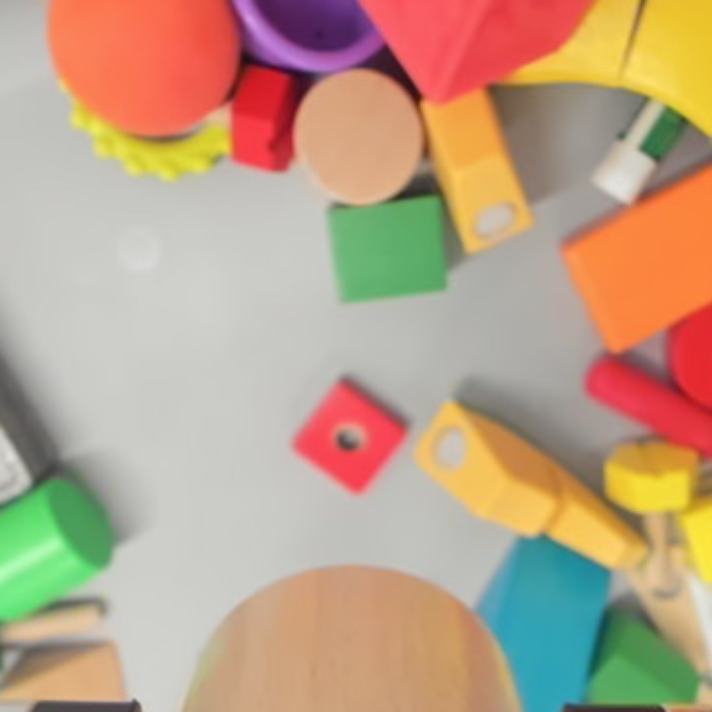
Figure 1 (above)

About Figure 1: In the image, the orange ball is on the left.
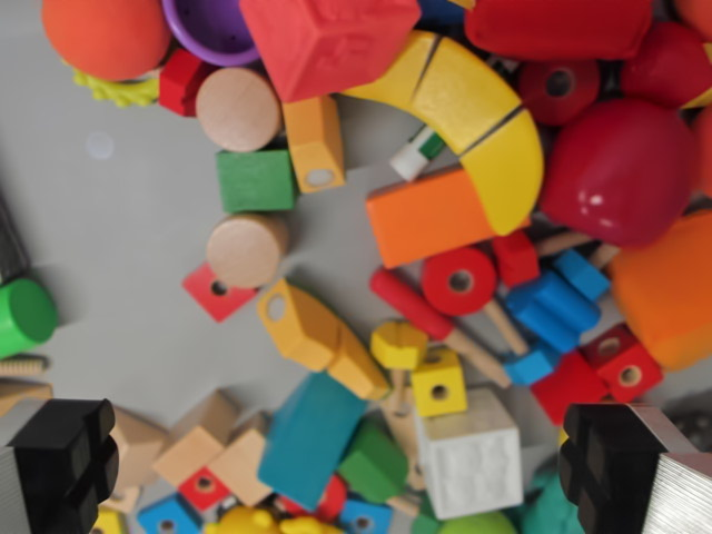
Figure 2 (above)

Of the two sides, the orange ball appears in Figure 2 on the left.
